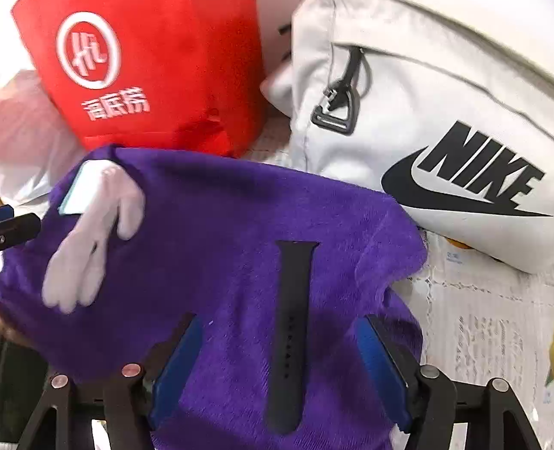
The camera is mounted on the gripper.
As far as I can tell, the surface at (343,74) is 0.159 m from the camera.
Relative to the camera, the surface at (402,219) sits at a depth of 0.166 m.
The surface at (199,114) has a depth from the camera of 0.198 m.
The z-distance from the camera to the surface at (102,443) is 0.114 m.
In the real scene, the surface at (402,219) and the surface at (368,275) are separated by 0.048 m, point to point.
Between the surface at (293,80) and the surface at (368,275), the nearer to the camera turns out to be the surface at (368,275).
From where the picture was taken, the surface at (493,312) is about 0.152 m away.
